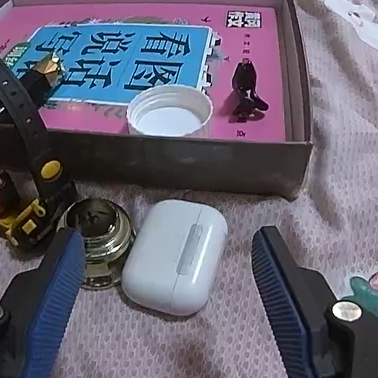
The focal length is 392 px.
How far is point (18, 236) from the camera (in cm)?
19.2
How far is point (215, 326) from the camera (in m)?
0.164
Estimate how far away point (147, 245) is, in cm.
18.4
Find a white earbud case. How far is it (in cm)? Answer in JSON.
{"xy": [175, 257], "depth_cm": 17.9}
